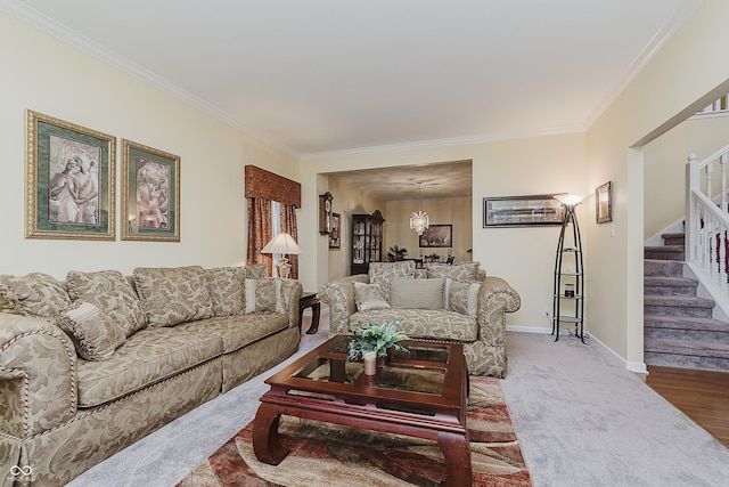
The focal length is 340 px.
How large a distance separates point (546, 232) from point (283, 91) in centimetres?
358

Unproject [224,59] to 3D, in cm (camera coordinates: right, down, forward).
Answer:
(-113, -149, 274)

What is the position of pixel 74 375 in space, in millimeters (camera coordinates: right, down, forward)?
(-1369, 624, 1597)

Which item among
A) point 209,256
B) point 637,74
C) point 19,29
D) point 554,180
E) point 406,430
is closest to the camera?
point 406,430

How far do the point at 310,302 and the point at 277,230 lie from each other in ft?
4.26

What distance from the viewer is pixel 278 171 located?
16.0 feet

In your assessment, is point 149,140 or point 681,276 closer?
point 149,140

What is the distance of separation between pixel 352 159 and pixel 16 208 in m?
3.85

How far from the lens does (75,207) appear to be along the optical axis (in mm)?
2471

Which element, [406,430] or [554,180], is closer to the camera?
[406,430]

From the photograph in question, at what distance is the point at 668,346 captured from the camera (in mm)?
3172

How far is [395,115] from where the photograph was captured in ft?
12.7

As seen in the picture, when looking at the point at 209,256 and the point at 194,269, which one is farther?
the point at 209,256

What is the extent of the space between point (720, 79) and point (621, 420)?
212 cm

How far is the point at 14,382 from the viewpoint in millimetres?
1453

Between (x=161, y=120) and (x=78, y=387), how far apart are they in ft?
7.98

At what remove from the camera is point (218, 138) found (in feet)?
12.4

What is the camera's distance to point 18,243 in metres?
2.18

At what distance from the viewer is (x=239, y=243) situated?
413 centimetres

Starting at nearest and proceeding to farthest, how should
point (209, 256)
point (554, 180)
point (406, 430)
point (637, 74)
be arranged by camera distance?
point (406, 430) → point (637, 74) → point (209, 256) → point (554, 180)

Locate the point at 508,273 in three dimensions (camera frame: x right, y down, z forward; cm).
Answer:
(193, 40, 452)

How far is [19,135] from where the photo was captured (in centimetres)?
219

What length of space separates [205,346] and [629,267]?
11.7 ft
